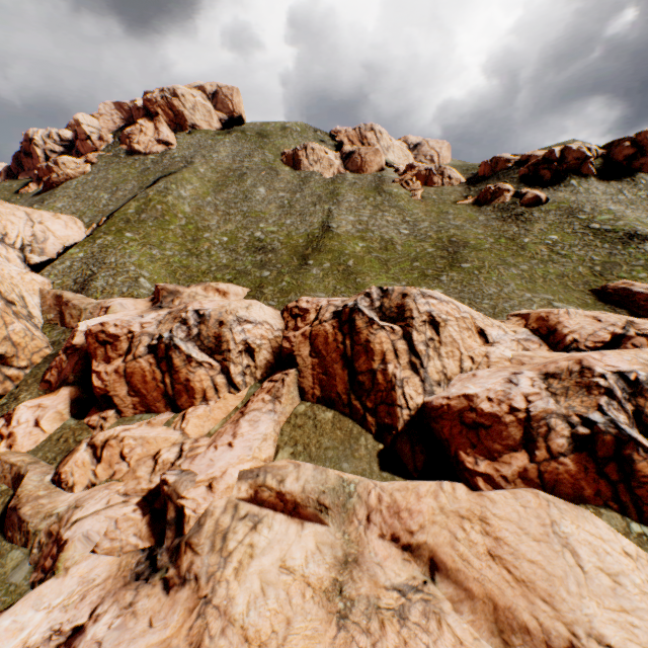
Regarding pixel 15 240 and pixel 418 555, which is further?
pixel 15 240

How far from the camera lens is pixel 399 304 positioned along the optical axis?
2731 cm

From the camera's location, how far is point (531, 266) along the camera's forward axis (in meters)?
40.2

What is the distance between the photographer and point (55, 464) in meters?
24.0

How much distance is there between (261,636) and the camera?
12.3 metres

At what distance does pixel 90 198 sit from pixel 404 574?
8616cm

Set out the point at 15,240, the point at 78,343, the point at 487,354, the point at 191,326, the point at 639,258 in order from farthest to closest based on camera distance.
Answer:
the point at 15,240 → the point at 639,258 → the point at 78,343 → the point at 191,326 → the point at 487,354

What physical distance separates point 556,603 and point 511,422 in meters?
8.13

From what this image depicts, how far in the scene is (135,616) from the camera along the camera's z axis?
14.2m

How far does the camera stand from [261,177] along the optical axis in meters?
72.4

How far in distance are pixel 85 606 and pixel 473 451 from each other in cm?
2114

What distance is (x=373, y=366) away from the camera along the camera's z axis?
971 inches

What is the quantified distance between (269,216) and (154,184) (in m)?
26.8

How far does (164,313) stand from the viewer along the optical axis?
101ft

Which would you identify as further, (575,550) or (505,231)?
(505,231)

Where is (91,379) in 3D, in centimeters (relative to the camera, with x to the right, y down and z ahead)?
(-2177, 517, 3036)

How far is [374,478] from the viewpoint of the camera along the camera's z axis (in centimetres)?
2039

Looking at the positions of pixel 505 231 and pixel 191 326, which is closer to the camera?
pixel 191 326

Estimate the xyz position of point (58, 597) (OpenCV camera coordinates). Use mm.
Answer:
(-12875, 13267, 15695)

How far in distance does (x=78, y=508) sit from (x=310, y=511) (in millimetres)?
14551

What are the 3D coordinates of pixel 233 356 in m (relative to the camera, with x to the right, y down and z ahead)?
(-7.84, 2.85, 28.02)

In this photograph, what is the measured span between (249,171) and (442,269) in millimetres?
53954

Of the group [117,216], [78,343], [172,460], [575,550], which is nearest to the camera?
[575,550]
